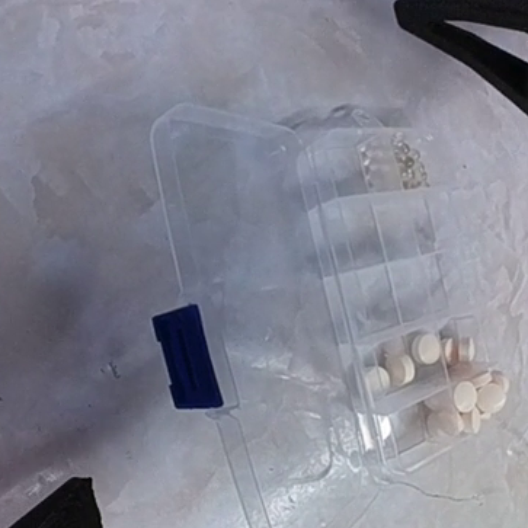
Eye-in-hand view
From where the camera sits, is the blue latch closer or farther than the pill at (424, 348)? Closer
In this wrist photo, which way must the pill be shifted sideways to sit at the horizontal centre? Left
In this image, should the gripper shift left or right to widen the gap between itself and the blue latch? Right
